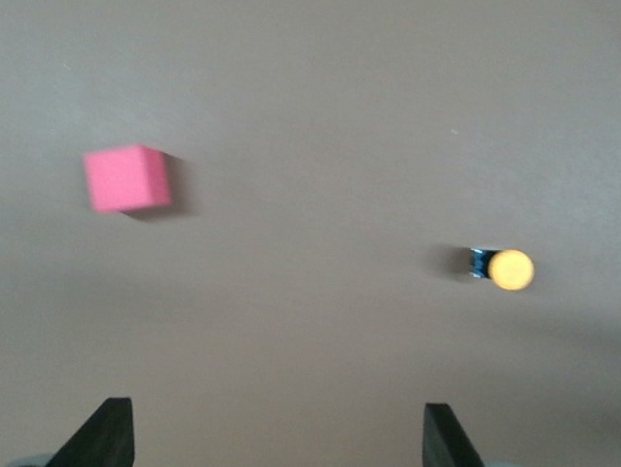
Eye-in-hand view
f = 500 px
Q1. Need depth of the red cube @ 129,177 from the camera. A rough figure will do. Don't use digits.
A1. forty-nine centimetres

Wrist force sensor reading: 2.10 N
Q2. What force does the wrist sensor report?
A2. The wrist sensor reports 2.10 N.

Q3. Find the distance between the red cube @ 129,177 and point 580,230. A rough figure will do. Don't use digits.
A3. forty-eight centimetres

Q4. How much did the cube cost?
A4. The photo can't show what the cube cost, so I can't tell.

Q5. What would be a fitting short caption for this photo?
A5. Two small objects far apart on a plain surface, seen from above a gripper.

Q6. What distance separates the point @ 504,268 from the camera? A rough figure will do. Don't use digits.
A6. forty-six centimetres

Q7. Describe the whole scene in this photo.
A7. A pink cube sits on the left of a plain grey-brown surface, and a small dark blue object with a round yellow top is on the right. Two dark gripper fingers poke in from the bottom edge.

